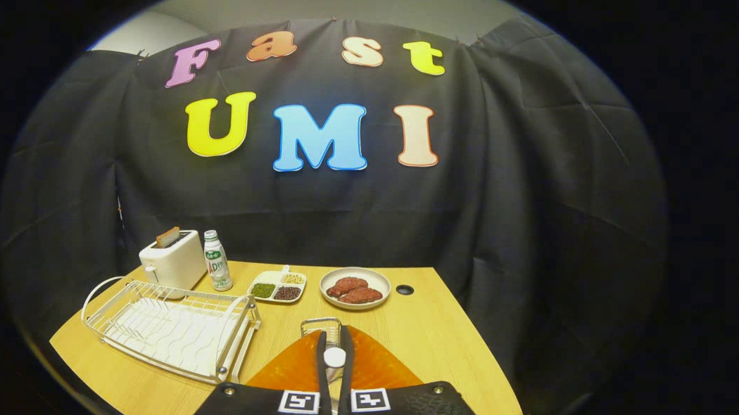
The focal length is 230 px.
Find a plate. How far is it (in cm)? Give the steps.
Pixel: (379, 283)
Edges: (319, 288), (390, 288)
Span in the image = 390 - 319 = 71 px
Real span ≈ 20.4 cm
Distance from the camera = focal length × real span / span in the image = 230 × 20.4 / 71 = 66.1 cm
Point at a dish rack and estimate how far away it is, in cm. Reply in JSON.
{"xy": [185, 334], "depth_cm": 39.4}
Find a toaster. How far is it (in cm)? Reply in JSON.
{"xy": [172, 264], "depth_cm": 49.9}
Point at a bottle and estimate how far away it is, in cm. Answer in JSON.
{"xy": [216, 259], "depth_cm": 57.0}
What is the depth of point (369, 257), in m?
0.93
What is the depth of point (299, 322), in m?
0.51
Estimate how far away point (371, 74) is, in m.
0.69
